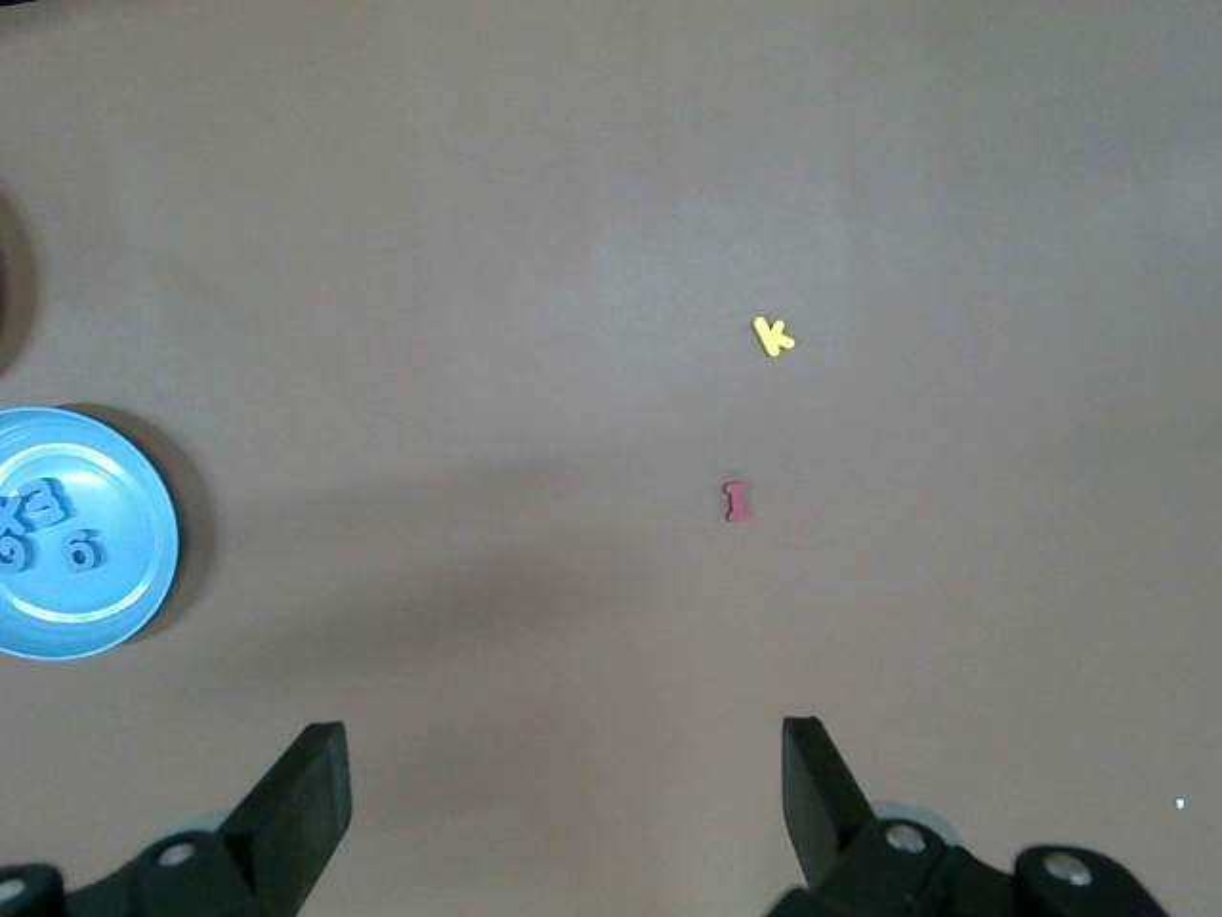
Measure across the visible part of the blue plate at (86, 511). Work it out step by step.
Real size ≈ 18.6 cm
Edges: (89, 419), (89, 654)
Size in pixels = 654 − 419 = 235 px
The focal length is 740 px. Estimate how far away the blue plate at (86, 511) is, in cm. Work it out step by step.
Distance = focal length × real size ÷ size in pixels = 740 × 18.6 ÷ 235 = 58.6 cm
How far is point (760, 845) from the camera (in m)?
0.643
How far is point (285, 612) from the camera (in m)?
0.599
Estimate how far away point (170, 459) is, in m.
0.581
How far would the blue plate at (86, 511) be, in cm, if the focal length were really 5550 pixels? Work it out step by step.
Distance = focal length × real size ÷ size in pixels = 5550 × 18.6 ÷ 235 = 439.3 cm
